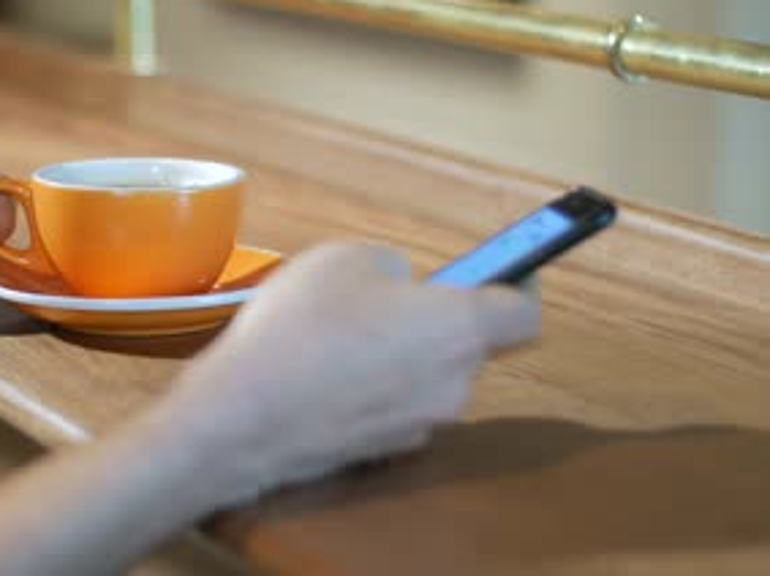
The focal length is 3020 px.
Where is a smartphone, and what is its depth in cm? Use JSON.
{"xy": [529, 243], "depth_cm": 134.6}
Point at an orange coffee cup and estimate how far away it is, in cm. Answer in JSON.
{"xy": [126, 224], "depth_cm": 148.8}
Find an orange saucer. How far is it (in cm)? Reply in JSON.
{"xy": [137, 308], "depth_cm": 148.1}
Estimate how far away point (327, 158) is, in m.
1.983
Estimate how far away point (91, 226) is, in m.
1.500
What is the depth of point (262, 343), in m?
1.285
